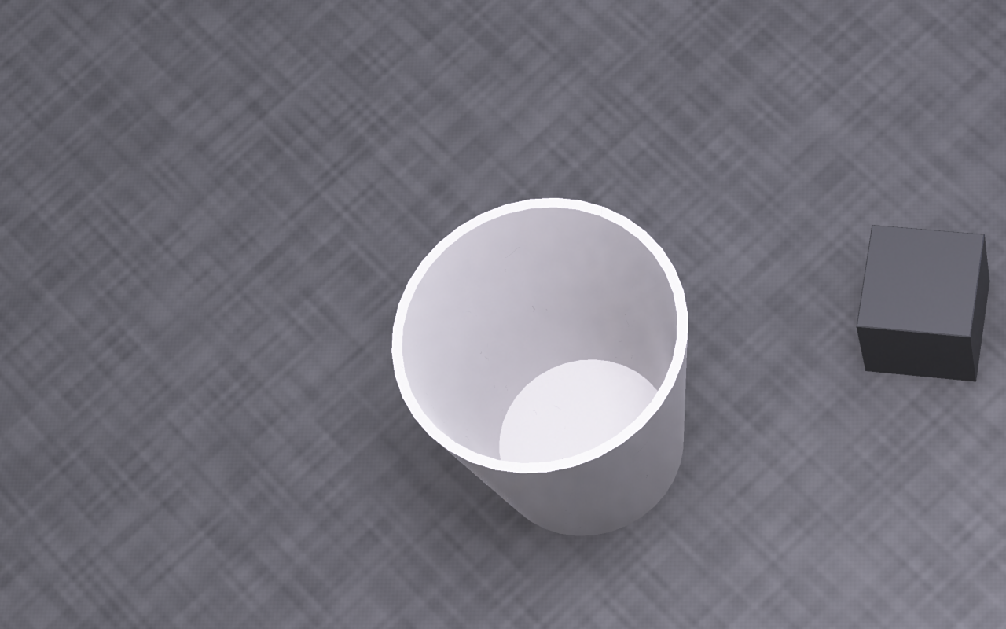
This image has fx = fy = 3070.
the point at column 504, row 281 distance from the point at column 68, row 330 (millimetres) = 170
the cube near column 923, row 303 observed depth (millimetres) = 930
range to the point at column 905, row 325 (millimetres) = 928
depth at the cup near column 551, row 361 (millimetres) = 975
